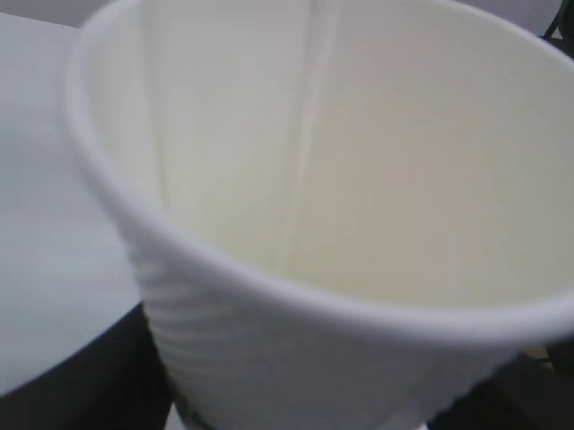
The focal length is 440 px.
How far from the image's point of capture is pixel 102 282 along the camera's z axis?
258mm

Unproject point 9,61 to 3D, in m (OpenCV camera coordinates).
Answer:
(-0.247, -0.124, 0.396)

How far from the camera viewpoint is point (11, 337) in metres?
0.221

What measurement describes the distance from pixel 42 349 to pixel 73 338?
15 millimetres

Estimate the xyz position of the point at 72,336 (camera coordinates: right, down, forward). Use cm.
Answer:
(-11.1, 7.0, 23.0)

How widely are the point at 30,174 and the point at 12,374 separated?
0.475ft

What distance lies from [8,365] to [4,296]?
0.040 metres

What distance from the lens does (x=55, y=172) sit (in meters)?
0.313

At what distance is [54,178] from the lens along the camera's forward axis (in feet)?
1.010

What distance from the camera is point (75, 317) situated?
23.9 centimetres

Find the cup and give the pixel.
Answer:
[340, 205]

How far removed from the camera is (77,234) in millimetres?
278

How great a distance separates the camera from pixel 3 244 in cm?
25.5

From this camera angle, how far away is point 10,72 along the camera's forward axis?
1.261ft

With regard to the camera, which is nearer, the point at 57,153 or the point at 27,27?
the point at 57,153

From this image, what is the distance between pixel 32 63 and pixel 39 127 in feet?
0.337
